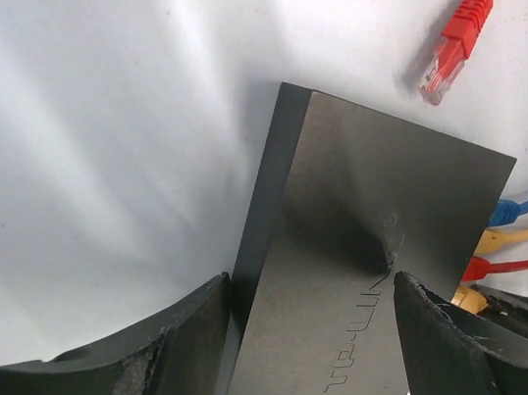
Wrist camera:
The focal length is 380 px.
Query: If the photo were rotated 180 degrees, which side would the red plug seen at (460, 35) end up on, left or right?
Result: left
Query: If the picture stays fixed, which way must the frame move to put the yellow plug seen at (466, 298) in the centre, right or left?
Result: right
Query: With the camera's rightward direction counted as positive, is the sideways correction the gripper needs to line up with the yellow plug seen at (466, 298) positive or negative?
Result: positive
